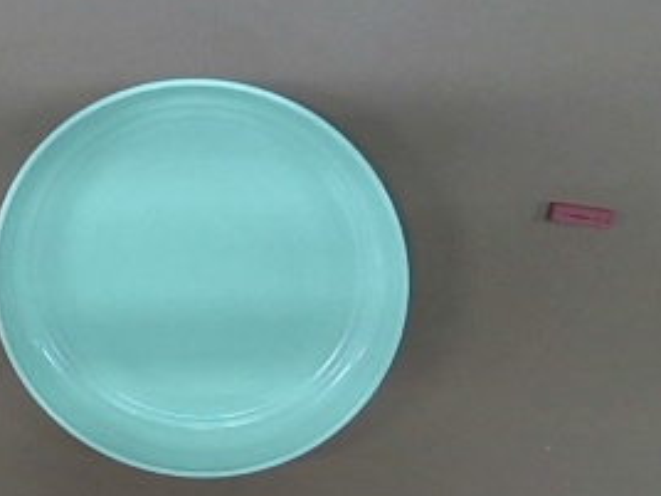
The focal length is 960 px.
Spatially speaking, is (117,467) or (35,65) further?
(117,467)

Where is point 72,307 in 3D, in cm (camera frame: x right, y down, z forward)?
(-12.8, 2.9, 46.2)

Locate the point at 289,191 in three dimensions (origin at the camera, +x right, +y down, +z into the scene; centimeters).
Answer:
(-2.0, -2.6, 45.6)

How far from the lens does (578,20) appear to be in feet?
1.480

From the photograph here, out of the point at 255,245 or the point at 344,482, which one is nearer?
the point at 255,245

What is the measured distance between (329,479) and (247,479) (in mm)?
43

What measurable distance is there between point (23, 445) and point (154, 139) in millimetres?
180

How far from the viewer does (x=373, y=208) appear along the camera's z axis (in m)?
0.445

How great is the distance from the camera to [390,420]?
49.8cm

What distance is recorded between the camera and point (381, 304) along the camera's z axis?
462 millimetres

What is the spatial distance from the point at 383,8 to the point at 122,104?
0.124 metres

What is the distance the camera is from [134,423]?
0.474m

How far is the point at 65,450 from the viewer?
1.606 feet

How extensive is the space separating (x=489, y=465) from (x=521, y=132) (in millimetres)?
171

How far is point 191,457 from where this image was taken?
0.473 meters

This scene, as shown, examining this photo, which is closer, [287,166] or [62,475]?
[287,166]

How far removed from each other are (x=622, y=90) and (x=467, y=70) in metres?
0.070

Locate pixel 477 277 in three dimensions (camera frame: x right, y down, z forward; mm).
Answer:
(69, 15, 480)

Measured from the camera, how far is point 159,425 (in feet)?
1.565

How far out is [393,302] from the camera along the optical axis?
1.493 ft

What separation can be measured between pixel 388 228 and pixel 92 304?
14.8cm
